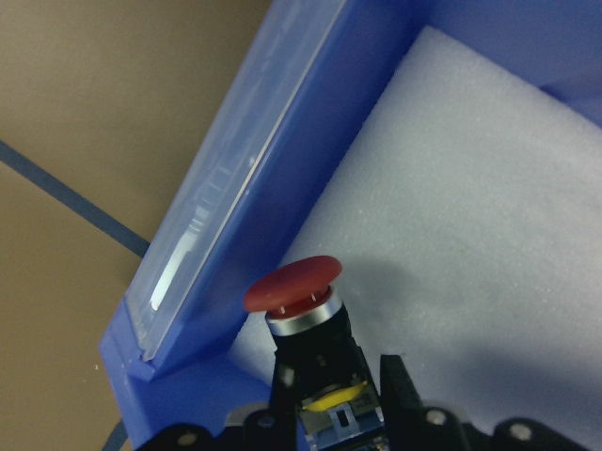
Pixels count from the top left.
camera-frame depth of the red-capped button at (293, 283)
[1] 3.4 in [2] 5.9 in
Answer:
2
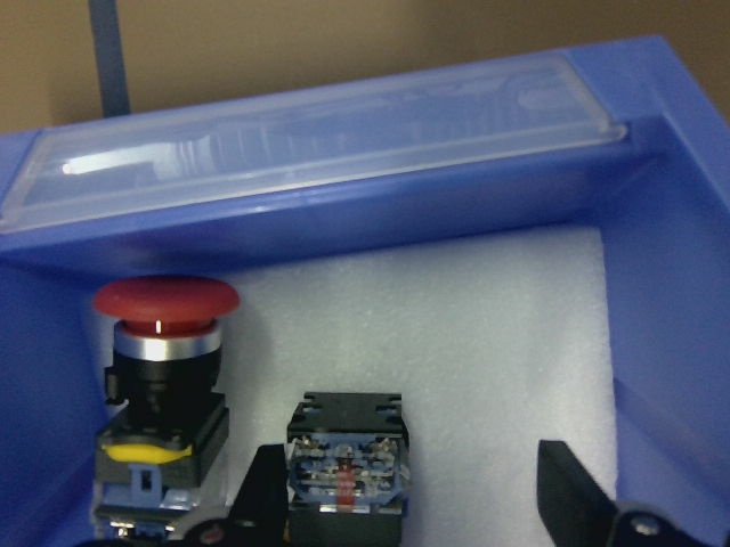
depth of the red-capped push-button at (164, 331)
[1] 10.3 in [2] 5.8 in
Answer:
2
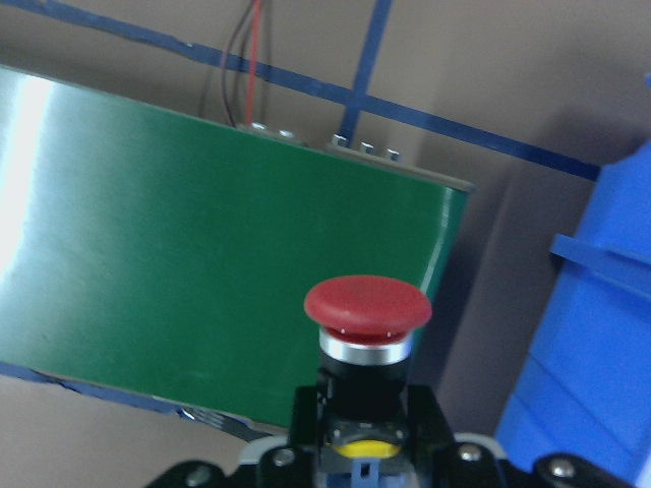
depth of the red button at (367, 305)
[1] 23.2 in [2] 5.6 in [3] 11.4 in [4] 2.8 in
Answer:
2
